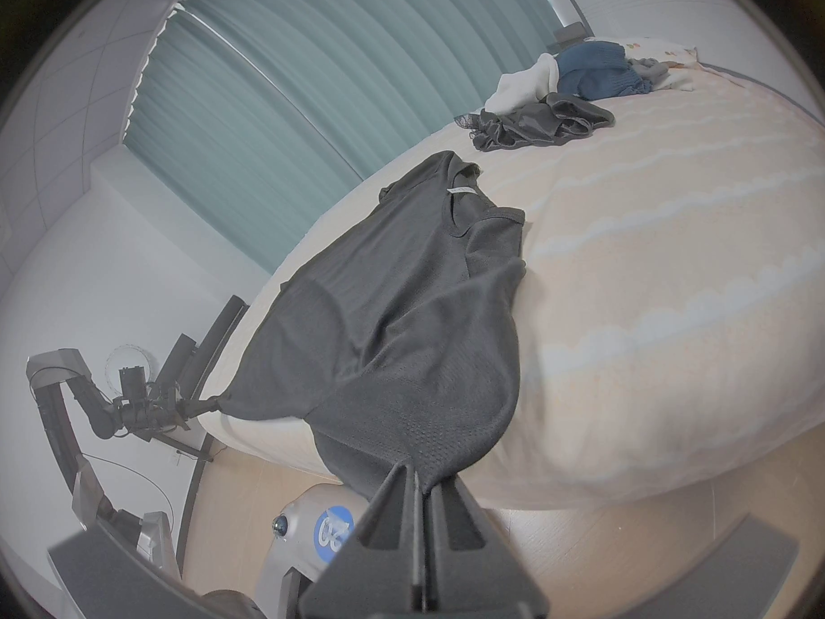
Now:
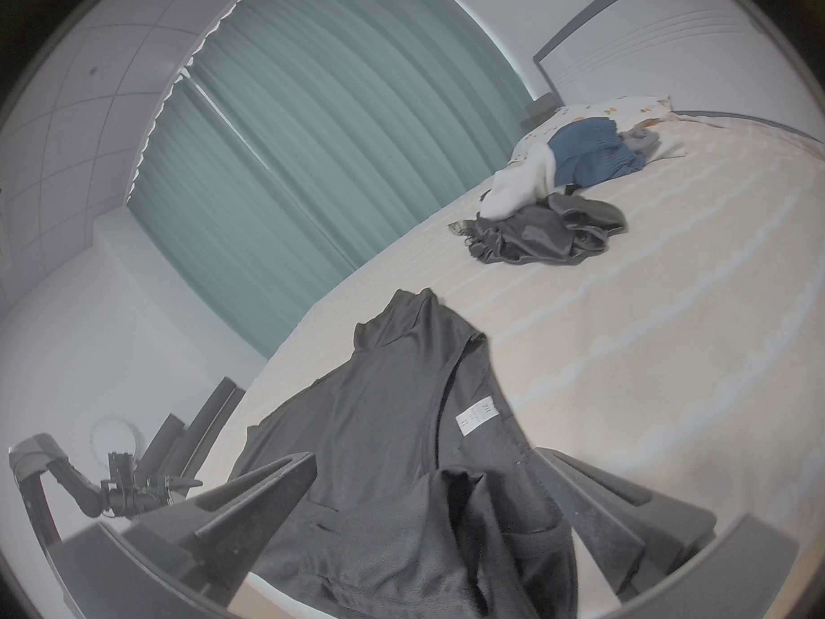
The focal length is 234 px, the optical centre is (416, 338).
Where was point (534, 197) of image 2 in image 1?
[535, 97]
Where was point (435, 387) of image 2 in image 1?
[429, 227]
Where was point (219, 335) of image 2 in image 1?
[225, 255]
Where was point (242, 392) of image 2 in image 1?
[248, 306]
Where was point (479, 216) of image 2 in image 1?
[483, 111]
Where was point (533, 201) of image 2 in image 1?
[534, 100]
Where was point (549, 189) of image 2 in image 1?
[551, 92]
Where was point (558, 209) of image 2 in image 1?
[550, 102]
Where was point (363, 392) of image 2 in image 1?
[368, 249]
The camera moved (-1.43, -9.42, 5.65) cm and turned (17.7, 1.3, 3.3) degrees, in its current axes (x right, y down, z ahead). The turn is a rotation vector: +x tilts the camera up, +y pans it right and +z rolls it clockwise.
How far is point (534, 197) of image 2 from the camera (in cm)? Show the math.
In image 1: (535, 97)
Lens distortion: too large to triangulate
Depth by eye ~ 31.7 cm
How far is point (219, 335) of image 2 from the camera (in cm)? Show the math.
In image 1: (225, 255)
Lens distortion: too large to triangulate
Depth by eye ~ 206.1 cm
